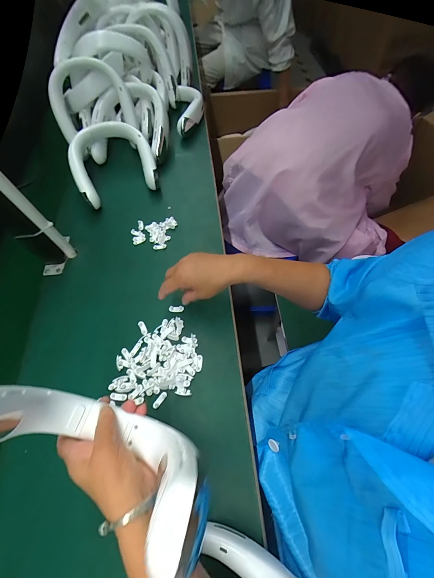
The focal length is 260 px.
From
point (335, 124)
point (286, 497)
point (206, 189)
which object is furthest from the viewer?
point (335, 124)

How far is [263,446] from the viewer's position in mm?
427

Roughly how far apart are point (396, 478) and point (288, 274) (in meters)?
0.277

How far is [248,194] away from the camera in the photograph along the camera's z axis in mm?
854

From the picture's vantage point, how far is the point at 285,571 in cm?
30.3

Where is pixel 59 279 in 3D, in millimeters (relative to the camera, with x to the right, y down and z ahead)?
(-347, -22, 583)

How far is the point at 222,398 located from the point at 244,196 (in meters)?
0.648

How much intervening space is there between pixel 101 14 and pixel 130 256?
2.194 feet

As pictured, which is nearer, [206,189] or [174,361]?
[174,361]

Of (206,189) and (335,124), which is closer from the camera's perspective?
(206,189)

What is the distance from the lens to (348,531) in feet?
0.708

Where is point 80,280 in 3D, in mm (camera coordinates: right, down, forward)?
(-302, -19, 587)

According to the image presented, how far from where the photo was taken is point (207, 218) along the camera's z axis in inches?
24.68

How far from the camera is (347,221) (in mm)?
791

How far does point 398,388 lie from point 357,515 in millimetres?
107

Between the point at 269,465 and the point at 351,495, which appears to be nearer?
the point at 351,495

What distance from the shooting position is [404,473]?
0.168m

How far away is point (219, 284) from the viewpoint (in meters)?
0.409

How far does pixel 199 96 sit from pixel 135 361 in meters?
0.752

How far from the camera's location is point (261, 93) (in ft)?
4.708

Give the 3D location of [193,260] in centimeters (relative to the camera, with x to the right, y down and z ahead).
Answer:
(-3.6, -4.4, 40.9)

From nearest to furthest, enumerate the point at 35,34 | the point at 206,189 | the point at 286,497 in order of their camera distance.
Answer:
1. the point at 286,497
2. the point at 206,189
3. the point at 35,34

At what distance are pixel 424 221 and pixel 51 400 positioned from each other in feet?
4.166
